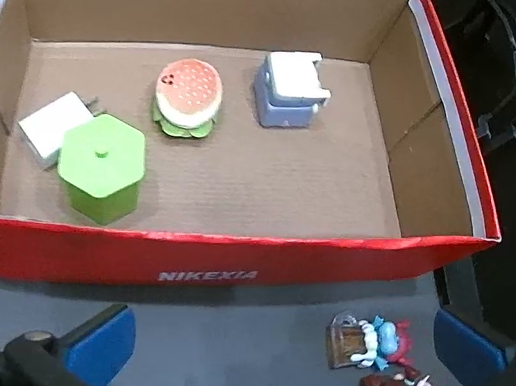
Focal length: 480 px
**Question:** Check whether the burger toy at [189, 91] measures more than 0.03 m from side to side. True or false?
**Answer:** True.

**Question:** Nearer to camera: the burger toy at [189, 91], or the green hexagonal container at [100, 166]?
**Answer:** The green hexagonal container.

